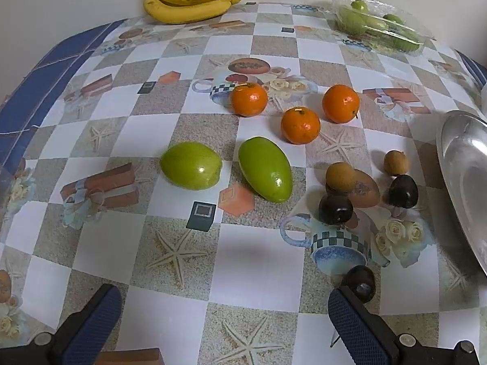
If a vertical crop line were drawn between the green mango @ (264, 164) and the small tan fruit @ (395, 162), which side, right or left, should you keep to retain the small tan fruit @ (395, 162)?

right

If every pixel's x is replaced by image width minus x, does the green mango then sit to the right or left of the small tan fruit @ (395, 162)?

right

